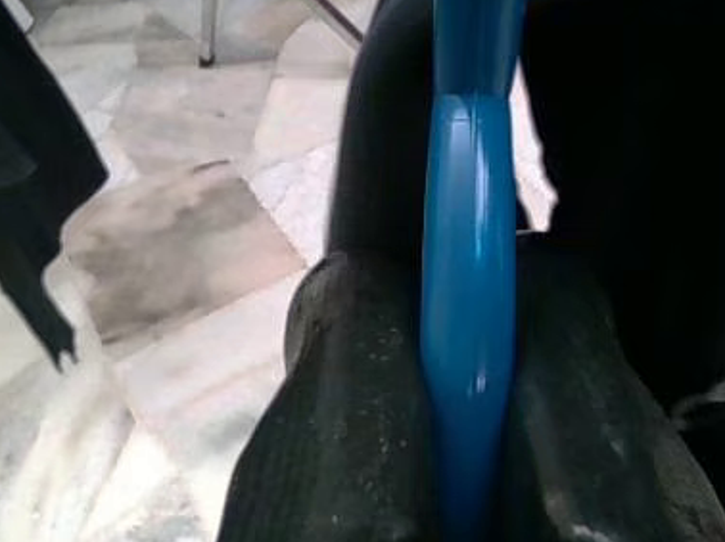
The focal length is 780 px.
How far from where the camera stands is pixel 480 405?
6.7 centimetres

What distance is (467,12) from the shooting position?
67 mm

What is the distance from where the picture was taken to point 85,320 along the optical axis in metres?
1.125

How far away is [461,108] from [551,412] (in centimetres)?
2.8

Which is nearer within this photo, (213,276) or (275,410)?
(275,410)

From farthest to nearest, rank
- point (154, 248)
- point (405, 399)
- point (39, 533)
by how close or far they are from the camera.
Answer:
1. point (154, 248)
2. point (39, 533)
3. point (405, 399)

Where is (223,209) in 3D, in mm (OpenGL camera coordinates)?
(-208, 93, -1165)

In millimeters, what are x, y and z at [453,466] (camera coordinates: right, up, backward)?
(8, -17, -67)

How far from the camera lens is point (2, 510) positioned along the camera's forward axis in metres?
0.991

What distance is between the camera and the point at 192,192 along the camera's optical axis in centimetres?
120.6

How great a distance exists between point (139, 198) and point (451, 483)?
1.233m

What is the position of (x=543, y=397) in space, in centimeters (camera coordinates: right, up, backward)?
(1.5, -1.1, -6.5)

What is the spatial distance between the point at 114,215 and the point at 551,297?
1229mm

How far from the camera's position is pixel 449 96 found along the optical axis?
70mm

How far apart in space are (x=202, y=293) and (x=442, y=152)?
1.044 m

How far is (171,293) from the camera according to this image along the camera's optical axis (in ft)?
3.622

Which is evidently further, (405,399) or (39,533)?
(39,533)

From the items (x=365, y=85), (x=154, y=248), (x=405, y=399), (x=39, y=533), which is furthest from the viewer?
(x=154, y=248)

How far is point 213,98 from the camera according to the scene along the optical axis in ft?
4.346

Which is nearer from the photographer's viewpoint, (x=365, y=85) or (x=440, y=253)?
(x=440, y=253)

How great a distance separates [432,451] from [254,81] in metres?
1.317

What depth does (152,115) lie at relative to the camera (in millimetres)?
1346
